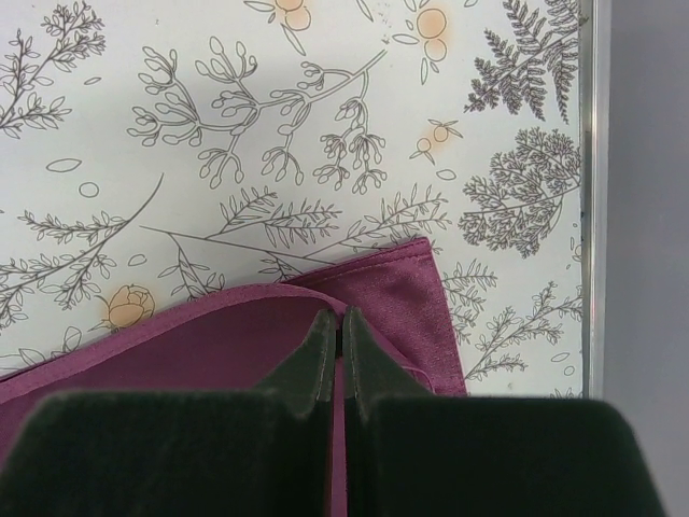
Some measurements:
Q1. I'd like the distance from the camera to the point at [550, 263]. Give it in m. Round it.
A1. 0.21m.

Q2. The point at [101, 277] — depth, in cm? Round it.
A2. 16cm.

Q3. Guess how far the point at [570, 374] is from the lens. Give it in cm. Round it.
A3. 23cm.

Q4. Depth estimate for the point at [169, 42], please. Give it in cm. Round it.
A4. 15cm.

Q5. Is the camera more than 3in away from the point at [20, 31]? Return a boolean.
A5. True

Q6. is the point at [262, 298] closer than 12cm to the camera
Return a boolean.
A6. False

